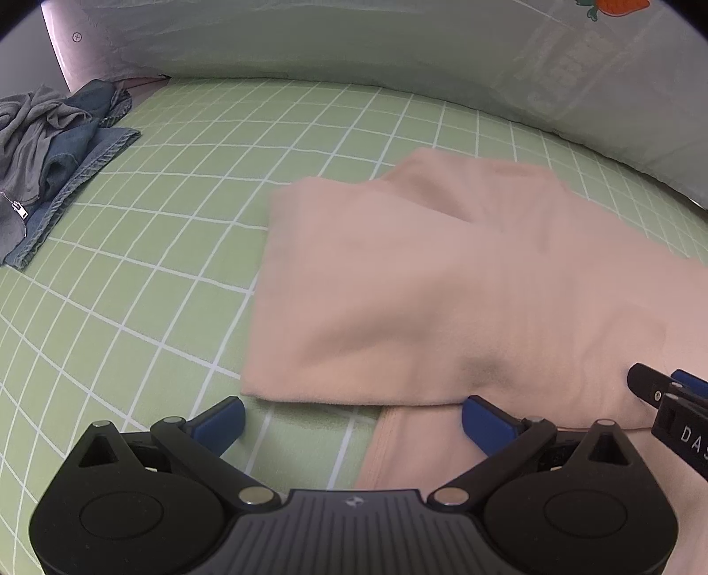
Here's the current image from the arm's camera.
What is the distance between the camera and the pink shirt at pixel (x=420, y=287) (mm)?
=> 145 millimetres
For pixel (x=627, y=390) and pixel (x=569, y=466), whose distance to the camera is larger?
=> pixel (x=627, y=390)
I need to know which of pixel (x=490, y=61) and pixel (x=422, y=340) is farther from the camera.
=> pixel (x=490, y=61)
How much distance separates the camera from pixel (x=478, y=313) (mm)?
=> 147 millimetres
Between the pink shirt at pixel (x=420, y=287) and pixel (x=490, y=61), how far is it (mm)?
=> 271 millimetres
